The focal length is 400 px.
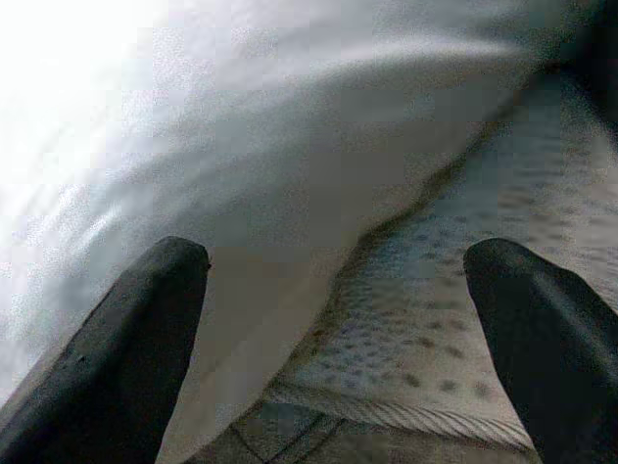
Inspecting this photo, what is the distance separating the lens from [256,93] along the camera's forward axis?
118 millimetres

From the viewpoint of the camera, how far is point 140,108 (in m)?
0.108

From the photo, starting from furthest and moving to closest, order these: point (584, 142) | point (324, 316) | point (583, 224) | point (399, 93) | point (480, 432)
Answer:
1. point (584, 142)
2. point (583, 224)
3. point (324, 316)
4. point (480, 432)
5. point (399, 93)

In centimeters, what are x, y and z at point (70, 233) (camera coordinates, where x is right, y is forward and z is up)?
(-6.4, 10.8, 0.0)

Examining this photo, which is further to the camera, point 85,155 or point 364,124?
point 364,124

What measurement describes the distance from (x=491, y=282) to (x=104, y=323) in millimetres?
79

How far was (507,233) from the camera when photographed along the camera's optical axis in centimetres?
25.2

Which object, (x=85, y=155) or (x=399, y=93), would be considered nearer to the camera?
(x=85, y=155)

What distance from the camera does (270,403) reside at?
20.4 centimetres

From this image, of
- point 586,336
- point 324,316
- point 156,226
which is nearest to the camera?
point 586,336

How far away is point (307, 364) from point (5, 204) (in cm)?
14.5

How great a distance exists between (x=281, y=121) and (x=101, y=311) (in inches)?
3.04

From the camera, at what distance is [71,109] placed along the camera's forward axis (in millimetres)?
114

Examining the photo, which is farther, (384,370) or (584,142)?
(584,142)

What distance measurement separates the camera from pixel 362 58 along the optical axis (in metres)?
0.140

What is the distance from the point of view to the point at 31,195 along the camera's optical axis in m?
0.113

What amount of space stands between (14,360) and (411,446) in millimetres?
167

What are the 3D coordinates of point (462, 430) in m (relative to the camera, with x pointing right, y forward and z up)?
(0.071, 0.184, -0.092)

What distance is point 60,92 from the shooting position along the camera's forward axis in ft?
0.381

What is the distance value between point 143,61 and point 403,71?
0.095 meters

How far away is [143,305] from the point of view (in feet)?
0.223

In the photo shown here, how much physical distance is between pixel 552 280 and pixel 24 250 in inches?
5.07

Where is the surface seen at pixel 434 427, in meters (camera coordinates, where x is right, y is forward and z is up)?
(0.058, 0.183, -0.090)
